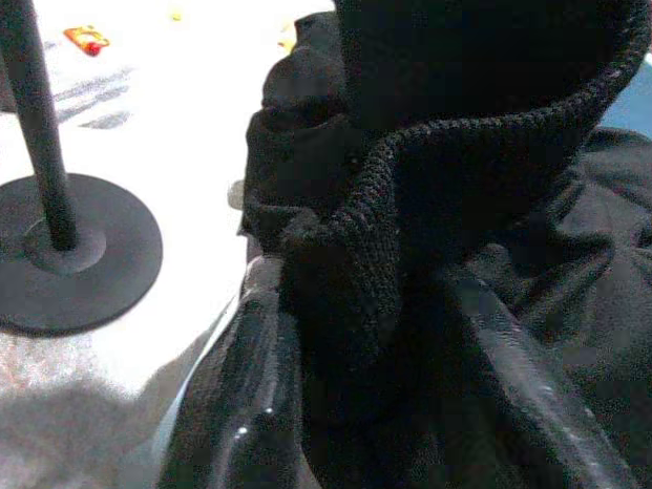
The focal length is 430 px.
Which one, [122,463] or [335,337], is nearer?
[335,337]

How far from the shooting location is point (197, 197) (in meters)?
0.81

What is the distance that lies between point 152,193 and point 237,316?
0.78 metres

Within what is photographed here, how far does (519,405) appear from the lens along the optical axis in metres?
0.06

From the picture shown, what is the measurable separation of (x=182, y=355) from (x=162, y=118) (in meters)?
0.49

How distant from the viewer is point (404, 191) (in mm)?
67

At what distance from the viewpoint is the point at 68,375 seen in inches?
23.34

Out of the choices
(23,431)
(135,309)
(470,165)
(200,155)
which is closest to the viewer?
(470,165)

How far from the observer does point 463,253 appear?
7.9cm

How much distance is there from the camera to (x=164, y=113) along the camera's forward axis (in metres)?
0.87

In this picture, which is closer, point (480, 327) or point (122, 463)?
point (480, 327)

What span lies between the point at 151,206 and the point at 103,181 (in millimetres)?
88

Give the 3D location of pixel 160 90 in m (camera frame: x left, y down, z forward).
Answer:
(0.351, -0.324, 0.895)

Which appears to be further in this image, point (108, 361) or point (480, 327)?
point (108, 361)

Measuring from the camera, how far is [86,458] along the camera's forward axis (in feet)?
1.82

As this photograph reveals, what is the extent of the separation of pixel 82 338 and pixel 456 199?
684mm

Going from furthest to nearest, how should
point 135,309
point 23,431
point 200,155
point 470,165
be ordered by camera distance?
point 200,155, point 135,309, point 23,431, point 470,165

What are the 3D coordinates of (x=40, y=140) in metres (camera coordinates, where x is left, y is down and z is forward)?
(0.335, -0.122, 0.498)

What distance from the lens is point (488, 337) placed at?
0.205 feet

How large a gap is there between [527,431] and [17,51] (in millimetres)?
523

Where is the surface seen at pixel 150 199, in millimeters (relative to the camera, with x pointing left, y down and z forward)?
(319, -80, 770)

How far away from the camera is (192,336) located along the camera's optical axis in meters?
0.68

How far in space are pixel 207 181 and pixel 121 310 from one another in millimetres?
304
